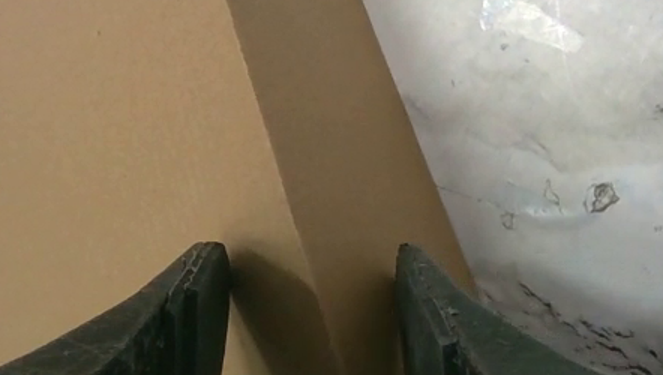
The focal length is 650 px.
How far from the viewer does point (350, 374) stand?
0.420 feet

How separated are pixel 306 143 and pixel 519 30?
66 mm

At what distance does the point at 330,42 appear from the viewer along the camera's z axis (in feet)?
0.587

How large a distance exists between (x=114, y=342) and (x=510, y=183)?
0.116 metres

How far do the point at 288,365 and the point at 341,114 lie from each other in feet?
0.210

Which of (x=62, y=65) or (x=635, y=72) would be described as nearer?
(x=635, y=72)

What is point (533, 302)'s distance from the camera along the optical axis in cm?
16.7

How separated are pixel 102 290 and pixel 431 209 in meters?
0.100

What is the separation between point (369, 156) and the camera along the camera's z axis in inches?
6.56

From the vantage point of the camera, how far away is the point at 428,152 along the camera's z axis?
189mm

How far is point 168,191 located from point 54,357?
9.1 cm

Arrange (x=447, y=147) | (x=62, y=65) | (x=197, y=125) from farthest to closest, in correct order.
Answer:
1. (x=62, y=65)
2. (x=447, y=147)
3. (x=197, y=125)

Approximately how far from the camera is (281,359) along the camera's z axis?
139mm

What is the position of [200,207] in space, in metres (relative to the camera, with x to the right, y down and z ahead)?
(-0.032, 0.005, 0.160)

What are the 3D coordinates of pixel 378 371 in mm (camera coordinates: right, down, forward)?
(10, 37, 133)

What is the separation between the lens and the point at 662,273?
0.145 m

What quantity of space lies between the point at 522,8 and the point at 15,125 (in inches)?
7.26

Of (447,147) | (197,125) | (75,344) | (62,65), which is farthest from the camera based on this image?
(62,65)

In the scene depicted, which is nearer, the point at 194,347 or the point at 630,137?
the point at 194,347

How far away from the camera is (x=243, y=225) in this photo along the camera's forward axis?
0.487 feet

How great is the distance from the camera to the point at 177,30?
16.9 cm

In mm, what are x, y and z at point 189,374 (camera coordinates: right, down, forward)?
(-22, 29, 101)

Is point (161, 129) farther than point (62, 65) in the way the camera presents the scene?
No
